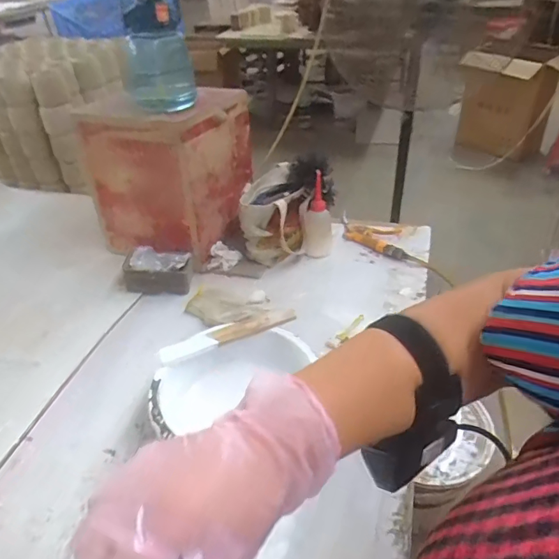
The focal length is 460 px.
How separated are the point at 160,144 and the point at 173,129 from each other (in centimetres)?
3.7

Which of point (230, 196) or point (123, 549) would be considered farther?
point (230, 196)

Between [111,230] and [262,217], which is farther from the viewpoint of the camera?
[111,230]

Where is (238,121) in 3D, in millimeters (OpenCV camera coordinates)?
(-84, -323, 944)

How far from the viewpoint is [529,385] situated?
10.05 inches

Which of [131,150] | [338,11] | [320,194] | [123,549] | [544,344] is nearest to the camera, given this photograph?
[123,549]

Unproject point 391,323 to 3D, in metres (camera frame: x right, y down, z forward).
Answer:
(0.078, 0.030, 0.322)

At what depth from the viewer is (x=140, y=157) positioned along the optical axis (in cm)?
83.6

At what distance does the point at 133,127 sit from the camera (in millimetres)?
831

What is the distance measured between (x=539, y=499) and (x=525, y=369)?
7.8 cm

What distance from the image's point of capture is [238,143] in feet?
3.204

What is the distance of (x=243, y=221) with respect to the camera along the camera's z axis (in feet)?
3.035

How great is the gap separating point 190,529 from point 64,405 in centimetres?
57.1

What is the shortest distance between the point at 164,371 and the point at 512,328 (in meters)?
0.482

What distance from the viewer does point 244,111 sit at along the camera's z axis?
0.947 metres

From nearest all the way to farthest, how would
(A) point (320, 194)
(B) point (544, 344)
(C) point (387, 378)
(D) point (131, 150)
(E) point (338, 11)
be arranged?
(B) point (544, 344) → (C) point (387, 378) → (D) point (131, 150) → (A) point (320, 194) → (E) point (338, 11)

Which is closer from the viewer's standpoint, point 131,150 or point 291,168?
point 131,150

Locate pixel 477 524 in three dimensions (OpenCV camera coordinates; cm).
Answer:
(9.2, 11.4, 21.4)

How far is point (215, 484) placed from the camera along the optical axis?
219 millimetres

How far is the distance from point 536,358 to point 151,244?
32.83 inches

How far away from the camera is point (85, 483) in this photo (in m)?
0.610

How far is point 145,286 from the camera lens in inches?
35.21

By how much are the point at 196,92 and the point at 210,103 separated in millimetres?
30
